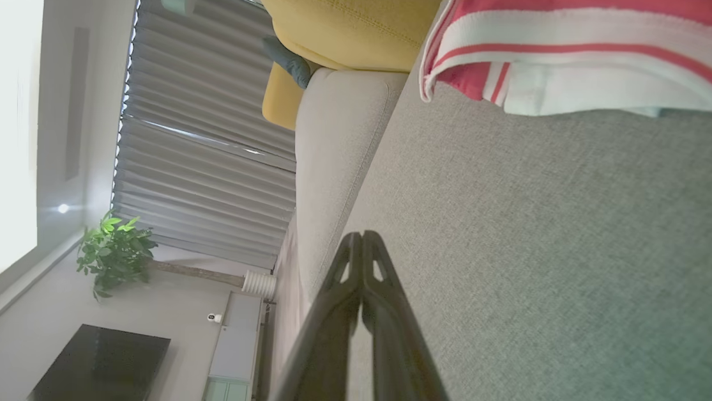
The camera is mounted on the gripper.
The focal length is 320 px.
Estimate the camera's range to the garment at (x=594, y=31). 0.12 metres
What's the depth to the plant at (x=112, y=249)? 3.00 metres
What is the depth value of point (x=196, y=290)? 3.47 metres
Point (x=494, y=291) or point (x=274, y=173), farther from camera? point (x=274, y=173)
